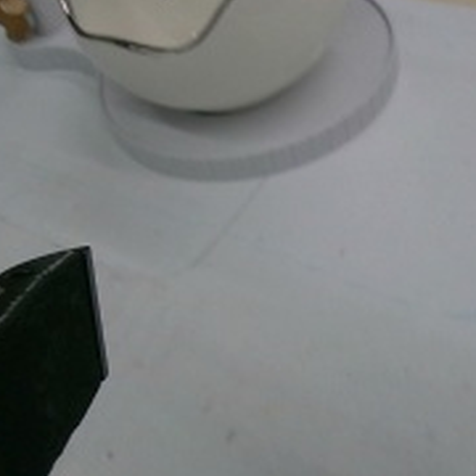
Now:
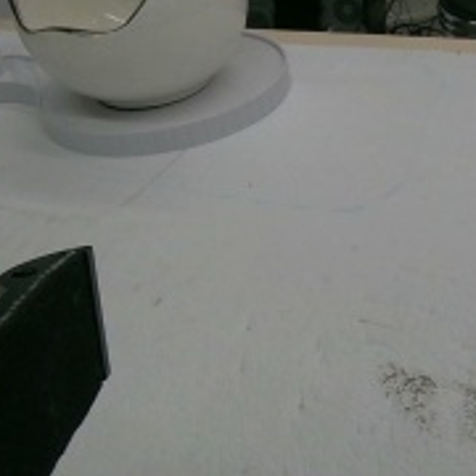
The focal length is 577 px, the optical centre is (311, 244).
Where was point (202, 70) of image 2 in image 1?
[290, 76]
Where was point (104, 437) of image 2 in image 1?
out of view
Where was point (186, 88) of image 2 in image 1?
[270, 95]
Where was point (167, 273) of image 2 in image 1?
[244, 388]
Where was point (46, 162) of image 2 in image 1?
[109, 178]
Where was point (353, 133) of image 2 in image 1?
[474, 171]
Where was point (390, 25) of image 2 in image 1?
out of view
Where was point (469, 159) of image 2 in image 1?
out of view
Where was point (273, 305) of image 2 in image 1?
[366, 464]
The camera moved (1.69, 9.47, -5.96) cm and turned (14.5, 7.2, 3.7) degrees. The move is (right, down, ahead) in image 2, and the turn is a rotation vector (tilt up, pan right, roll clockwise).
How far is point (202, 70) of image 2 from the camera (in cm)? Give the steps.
Same point in image 1: (290, 76)
Lens distortion: small
With the camera's turn undone = (290, 76) rotated by (-14.5, -7.2, -3.7) degrees = (213, 229)
Disparity in y = 229 - 70 = 159 px
Pixels from centre = 229 - 244 = -15 px
Depth = (focal length * move down - pixels from centre * move ahead) / disparity = (577 * 9.47 - (-15) * (-5.96)) / 159 = (5464.19 - 89.4) / 159 = 5374.79 / 159 = 33.8 cm
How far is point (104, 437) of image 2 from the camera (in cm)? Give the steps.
Same point in image 1: out of view, so can't triangulate
Depth ≈ 18.8 cm
